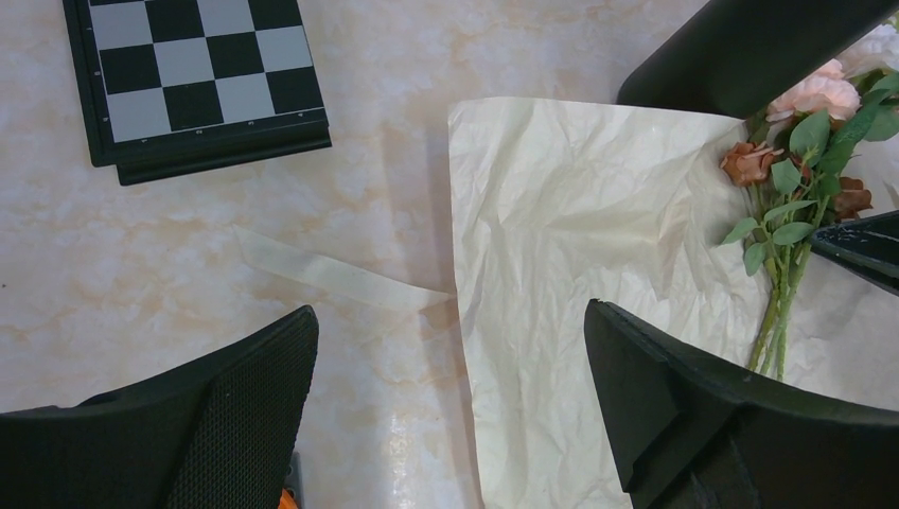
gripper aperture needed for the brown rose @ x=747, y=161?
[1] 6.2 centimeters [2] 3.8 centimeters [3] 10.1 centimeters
[2] 3.8 centimeters
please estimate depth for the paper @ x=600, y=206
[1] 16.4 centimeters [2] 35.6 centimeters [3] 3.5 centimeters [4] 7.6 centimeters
[2] 35.6 centimeters
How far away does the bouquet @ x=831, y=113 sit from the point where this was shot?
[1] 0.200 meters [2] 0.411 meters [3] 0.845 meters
[2] 0.411 meters
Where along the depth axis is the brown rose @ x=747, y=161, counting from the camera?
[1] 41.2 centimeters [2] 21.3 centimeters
[1] 41.2 centimeters
